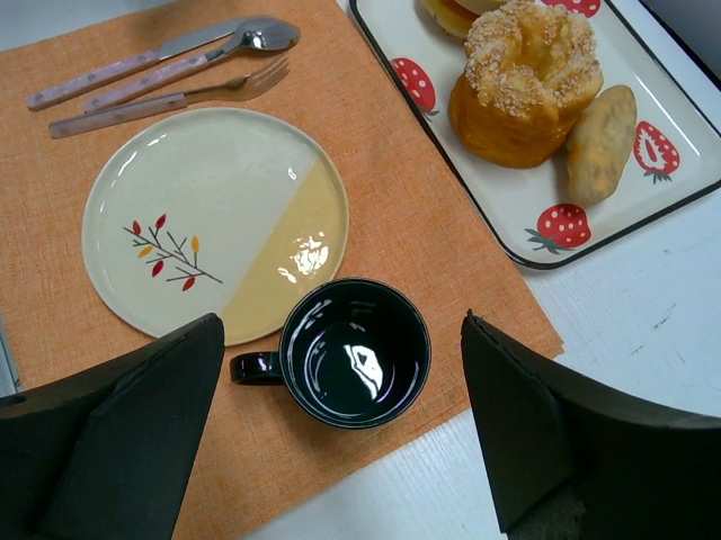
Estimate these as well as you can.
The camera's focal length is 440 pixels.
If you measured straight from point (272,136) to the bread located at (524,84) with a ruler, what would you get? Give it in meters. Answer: 0.209 m
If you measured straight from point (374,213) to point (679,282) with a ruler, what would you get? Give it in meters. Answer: 0.277 m
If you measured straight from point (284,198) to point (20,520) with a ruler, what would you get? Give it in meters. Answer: 0.318 m
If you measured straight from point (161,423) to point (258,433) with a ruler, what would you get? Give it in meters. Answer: 0.223 m
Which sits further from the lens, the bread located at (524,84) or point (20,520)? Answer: the bread located at (524,84)
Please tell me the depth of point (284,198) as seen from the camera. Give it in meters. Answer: 0.365 m
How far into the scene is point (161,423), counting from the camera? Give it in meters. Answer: 0.102 m
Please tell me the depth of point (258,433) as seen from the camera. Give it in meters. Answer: 0.310 m
